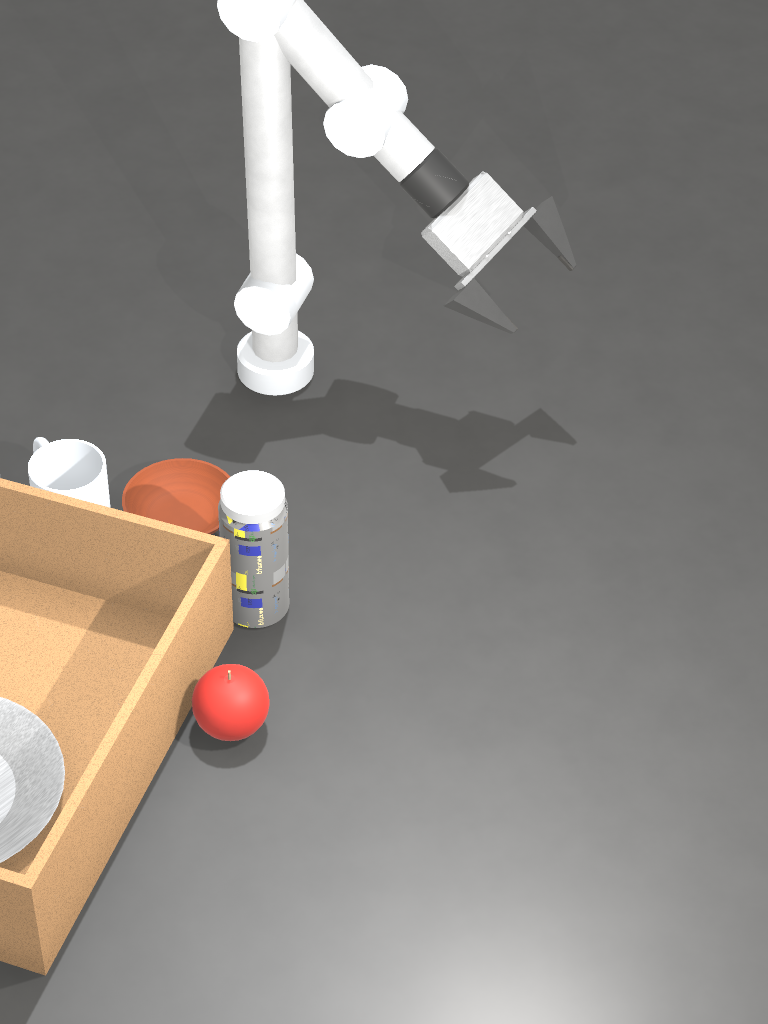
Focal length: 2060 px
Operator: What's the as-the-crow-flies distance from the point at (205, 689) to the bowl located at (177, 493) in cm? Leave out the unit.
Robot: 31
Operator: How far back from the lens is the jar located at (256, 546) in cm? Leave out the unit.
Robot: 185
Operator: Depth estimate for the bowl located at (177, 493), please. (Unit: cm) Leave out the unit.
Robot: 206
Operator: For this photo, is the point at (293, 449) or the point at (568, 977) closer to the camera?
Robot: point at (568, 977)
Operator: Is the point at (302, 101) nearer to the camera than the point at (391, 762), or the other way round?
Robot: point at (391, 762)
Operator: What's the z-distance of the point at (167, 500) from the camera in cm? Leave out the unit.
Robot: 205
